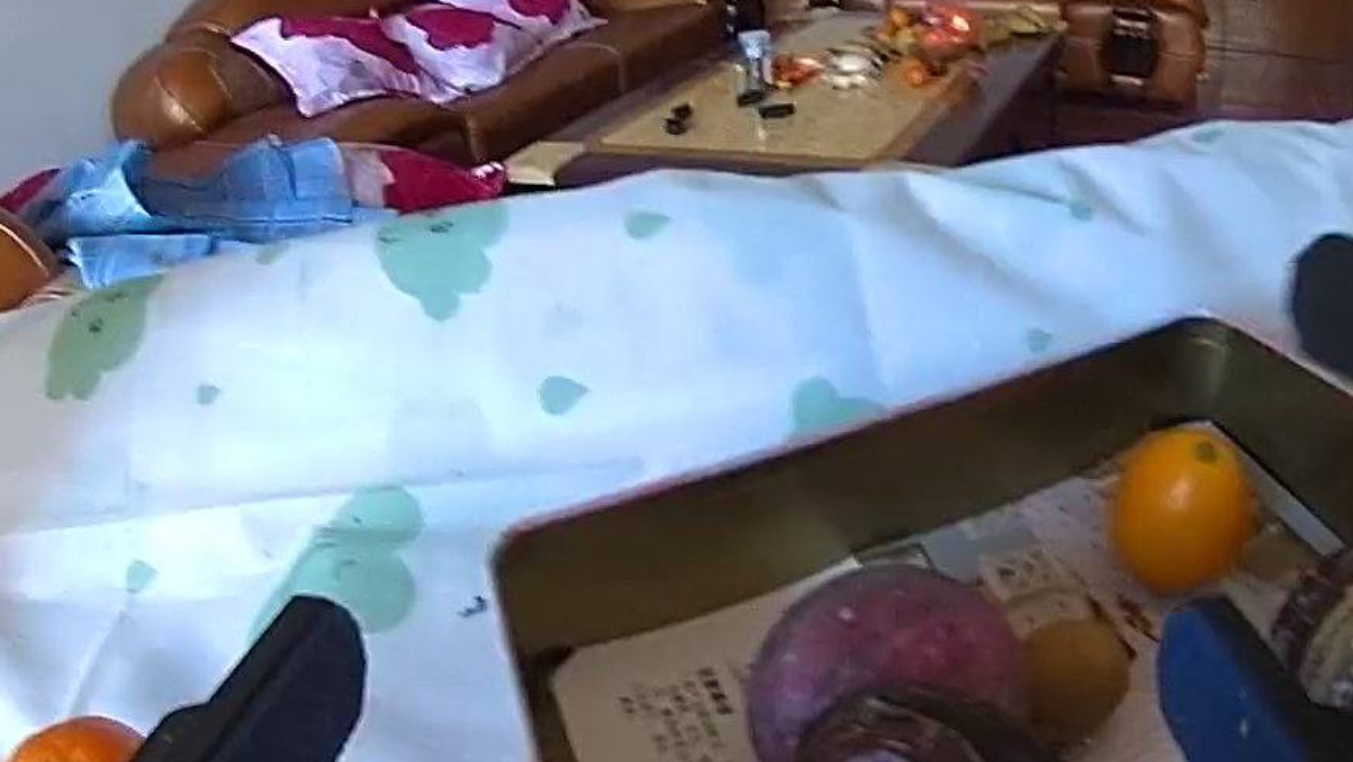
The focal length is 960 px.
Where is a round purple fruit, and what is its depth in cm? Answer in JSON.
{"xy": [881, 648], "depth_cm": 15.4}
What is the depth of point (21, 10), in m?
1.822
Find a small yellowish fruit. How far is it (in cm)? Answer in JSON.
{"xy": [1076, 672], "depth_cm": 17.7}
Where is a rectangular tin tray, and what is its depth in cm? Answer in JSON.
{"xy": [865, 452], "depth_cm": 21.9}
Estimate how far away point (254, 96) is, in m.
2.099
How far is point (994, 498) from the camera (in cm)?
24.7
